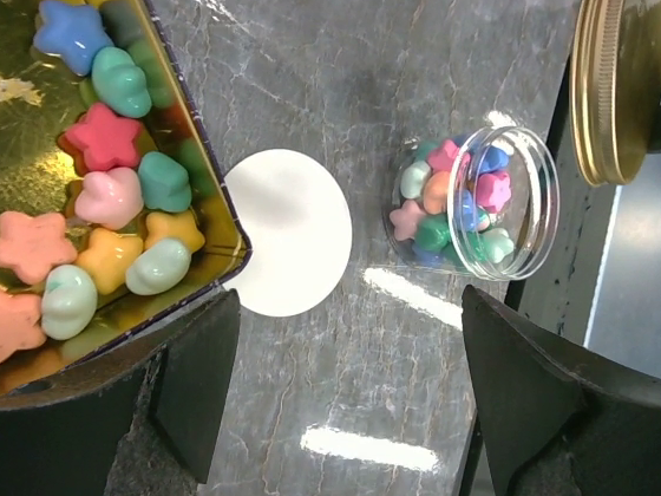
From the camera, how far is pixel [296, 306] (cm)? Approximately 23.3 centimetres
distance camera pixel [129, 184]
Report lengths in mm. Approximately 165 millimetres
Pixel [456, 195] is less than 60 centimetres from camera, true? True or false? True
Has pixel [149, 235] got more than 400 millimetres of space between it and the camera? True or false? False
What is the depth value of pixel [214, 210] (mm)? Approximately 164 millimetres
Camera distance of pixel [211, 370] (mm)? Approximately 123 millimetres
